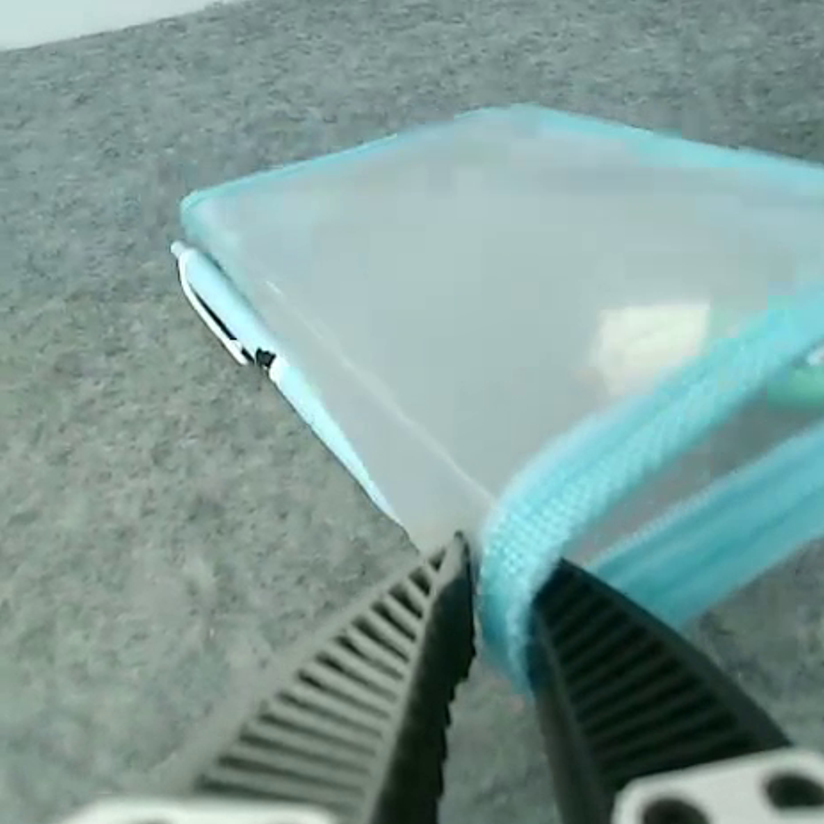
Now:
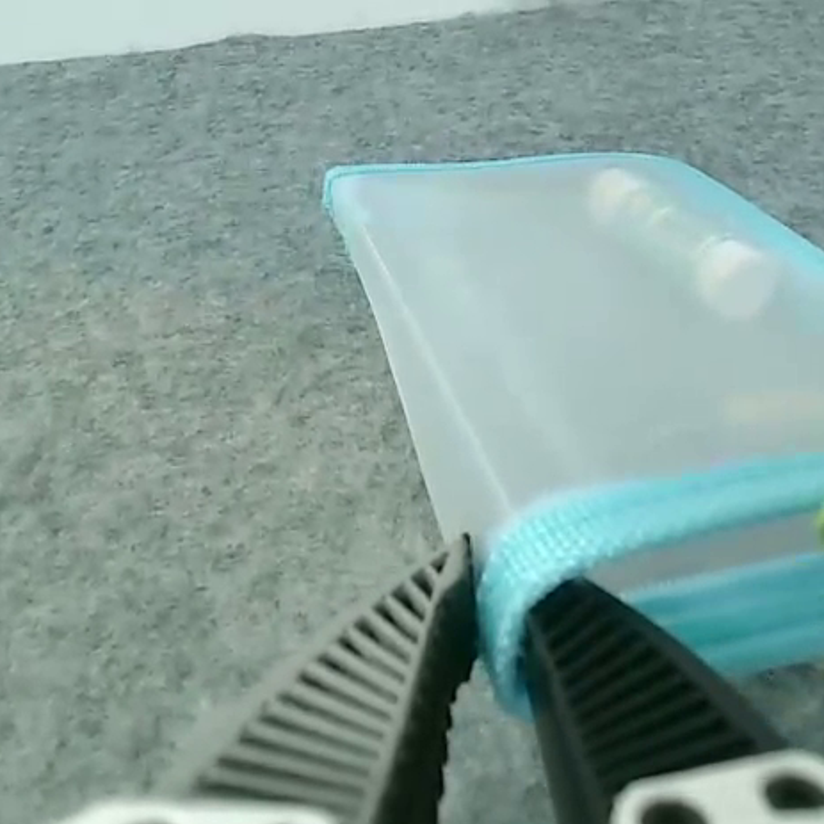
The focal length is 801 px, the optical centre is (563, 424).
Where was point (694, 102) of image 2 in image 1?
[458, 68]
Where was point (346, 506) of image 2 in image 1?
[123, 539]
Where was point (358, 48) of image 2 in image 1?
[99, 54]
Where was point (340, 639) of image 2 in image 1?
on the gripper
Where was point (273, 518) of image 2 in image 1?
[44, 566]
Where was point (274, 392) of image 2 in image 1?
[33, 432]
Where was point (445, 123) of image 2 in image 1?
[200, 122]
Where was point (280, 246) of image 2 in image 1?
[27, 275]
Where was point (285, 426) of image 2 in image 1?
[48, 466]
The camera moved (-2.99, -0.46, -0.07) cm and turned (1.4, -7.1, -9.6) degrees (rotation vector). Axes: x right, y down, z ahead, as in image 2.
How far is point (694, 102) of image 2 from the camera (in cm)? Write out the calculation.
Match in image 1: (458, 68)
Lens distortion: small
Corrected for the turn = (458, 68) rotated by (-1.4, 7.1, 9.6) degrees = (616, 88)
Disparity in x = 616 - 694 = -78 px
Pixels from centre = 616 - 563 = 53 px
Depth = (focal length * move right - pixels from centre * move ahead) / disparity = (801 * (-2.99) - 53 * (-0.07)) / (-78) = (-2394.99 - (-3.71)) / (-78) = -2391.28 / (-78) = 30.7 cm
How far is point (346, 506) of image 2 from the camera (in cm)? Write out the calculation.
Match in image 1: (123, 539)
Lens distortion: small
Corrected for the turn = (123, 539) rotated by (-1.4, 7.1, 9.6) degrees = (230, 489)
Disparity in x = 230 - 346 = -116 px
Pixels from centre = 230 - 563 = -333 px
Depth = (focal length * move right - pixels from centre * move ahead) / disparity = (801 * (-2.99) - (-333) * (-0.07)) / (-116) = (-2394.99 - 23.31) / (-116) = -2418.3 / (-116) = 20.8 cm
